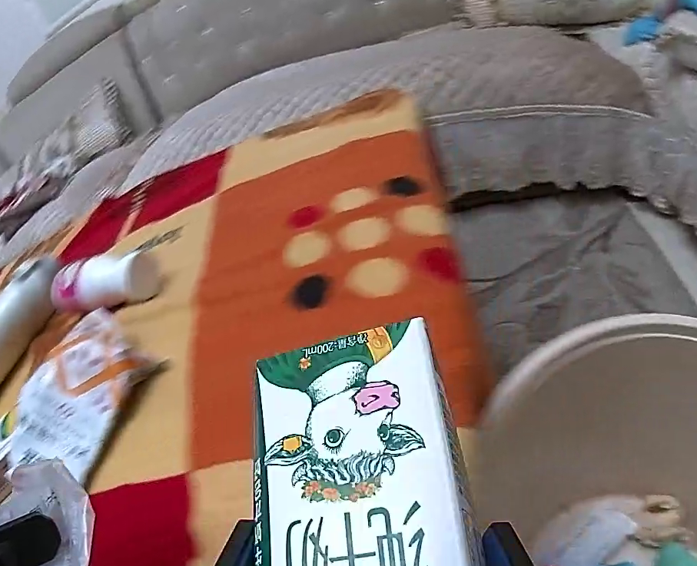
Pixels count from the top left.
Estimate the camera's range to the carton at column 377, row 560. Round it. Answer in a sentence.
By my estimate, the carton at column 377, row 560 is 3 inches from the camera.
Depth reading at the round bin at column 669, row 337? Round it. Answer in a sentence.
The round bin at column 669, row 337 sits 11 inches from the camera.
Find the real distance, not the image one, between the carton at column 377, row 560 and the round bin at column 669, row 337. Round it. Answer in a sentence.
distance from the carton at column 377, row 560 to the round bin at column 669, row 337 is roughly 11 inches
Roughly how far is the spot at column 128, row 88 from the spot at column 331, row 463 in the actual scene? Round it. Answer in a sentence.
The spot at column 331, row 463 lies at a distance from the spot at column 128, row 88 of about 77 inches.
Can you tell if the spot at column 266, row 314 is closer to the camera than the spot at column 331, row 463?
nope
